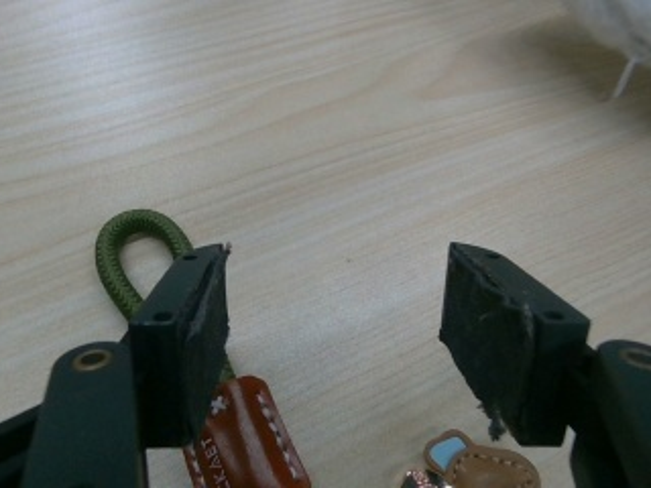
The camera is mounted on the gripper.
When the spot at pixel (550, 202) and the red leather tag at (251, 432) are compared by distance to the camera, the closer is the red leather tag at (251, 432).
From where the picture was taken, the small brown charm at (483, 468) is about 11.4 cm away.
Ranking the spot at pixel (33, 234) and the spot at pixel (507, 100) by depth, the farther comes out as the spot at pixel (507, 100).
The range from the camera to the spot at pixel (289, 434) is 11.9 cm.
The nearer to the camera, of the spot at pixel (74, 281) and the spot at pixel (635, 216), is the spot at pixel (74, 281).
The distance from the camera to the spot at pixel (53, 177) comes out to 14.9 cm.
